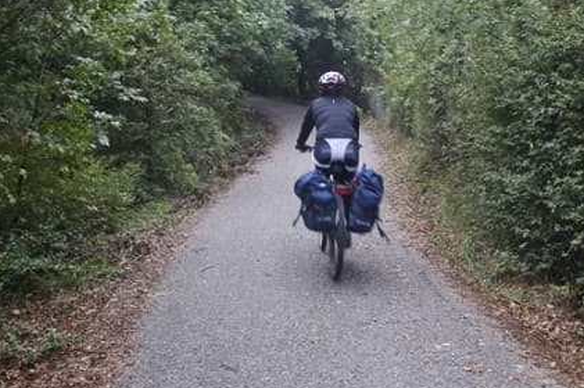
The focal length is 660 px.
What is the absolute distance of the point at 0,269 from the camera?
22.8 feet

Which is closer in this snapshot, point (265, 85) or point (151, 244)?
point (151, 244)

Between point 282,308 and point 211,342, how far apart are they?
3.30 ft

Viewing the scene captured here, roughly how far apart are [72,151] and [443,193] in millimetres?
6352

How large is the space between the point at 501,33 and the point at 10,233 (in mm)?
6549

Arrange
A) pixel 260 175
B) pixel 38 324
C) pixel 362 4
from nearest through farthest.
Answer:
pixel 38 324 → pixel 260 175 → pixel 362 4

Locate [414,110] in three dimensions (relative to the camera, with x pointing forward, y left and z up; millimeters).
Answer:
(15684, -2889, 1984)

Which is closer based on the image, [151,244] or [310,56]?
[151,244]

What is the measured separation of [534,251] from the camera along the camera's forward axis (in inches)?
268

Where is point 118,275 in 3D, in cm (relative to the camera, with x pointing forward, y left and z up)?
(785, 205, -96)

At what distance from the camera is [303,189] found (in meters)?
7.18

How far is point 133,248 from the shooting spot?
8867mm

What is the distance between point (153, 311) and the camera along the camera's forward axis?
6.59m

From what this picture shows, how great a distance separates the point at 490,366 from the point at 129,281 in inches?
167

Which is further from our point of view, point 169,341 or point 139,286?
point 139,286

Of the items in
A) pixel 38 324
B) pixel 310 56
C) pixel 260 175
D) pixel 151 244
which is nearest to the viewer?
pixel 38 324

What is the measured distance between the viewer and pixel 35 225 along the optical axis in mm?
8140

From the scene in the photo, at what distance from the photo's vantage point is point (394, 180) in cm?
1469

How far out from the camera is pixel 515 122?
721cm

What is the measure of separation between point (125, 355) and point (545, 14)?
5776mm

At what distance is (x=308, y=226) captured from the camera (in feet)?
23.7

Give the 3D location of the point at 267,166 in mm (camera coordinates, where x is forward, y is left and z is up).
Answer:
(17741, 664, 721)

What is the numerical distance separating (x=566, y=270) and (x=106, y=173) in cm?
651
